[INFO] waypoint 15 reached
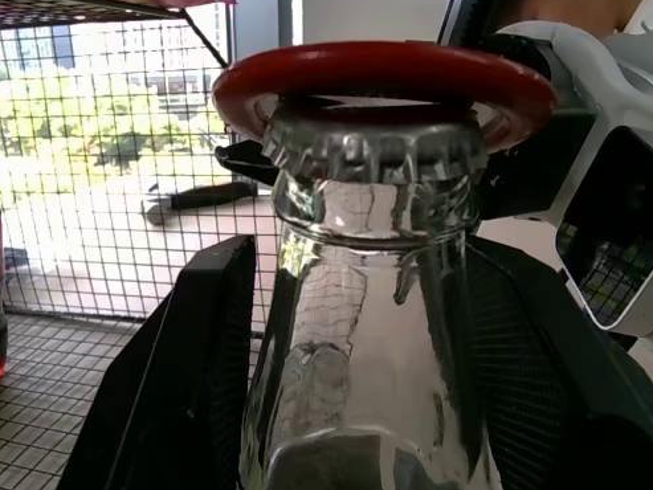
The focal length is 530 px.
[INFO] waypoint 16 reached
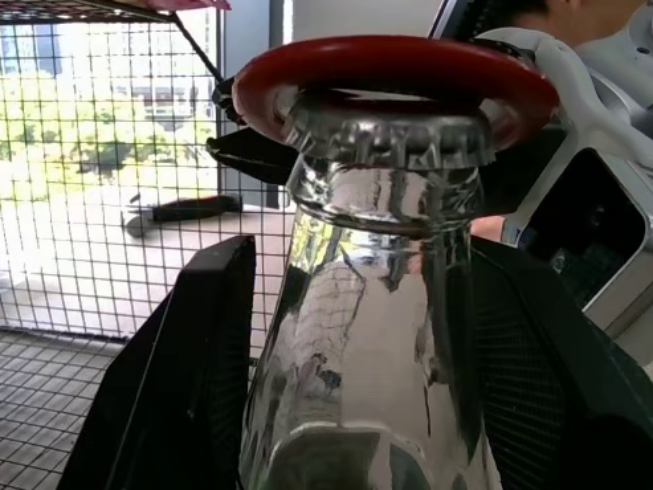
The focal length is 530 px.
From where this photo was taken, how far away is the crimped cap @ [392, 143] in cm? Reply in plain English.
Around 7.2 centimeters.
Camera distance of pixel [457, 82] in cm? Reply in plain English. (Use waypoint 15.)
I'd say 6.3 centimeters.
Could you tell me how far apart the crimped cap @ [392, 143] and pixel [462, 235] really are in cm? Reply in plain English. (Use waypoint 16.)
About 2.0 centimeters apart.
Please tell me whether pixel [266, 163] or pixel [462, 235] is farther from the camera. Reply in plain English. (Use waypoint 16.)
That would be pixel [266, 163].
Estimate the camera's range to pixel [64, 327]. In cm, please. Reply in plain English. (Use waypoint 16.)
It's 35.5 centimeters away.
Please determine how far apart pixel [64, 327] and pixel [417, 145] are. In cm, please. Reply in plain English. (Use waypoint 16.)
Straight line: 35.0 centimeters.
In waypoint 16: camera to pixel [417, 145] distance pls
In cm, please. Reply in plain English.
That's 7.2 centimeters.
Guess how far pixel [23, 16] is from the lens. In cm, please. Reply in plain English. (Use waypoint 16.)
Pixel [23, 16] sits about 26.7 centimeters away.
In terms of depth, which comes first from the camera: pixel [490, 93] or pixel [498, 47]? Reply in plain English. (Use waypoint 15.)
Pixel [490, 93] is in front.
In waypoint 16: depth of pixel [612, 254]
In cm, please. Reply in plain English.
Depth: 11.8 centimeters.
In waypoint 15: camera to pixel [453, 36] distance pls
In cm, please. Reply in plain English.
I'd say 14.5 centimeters.
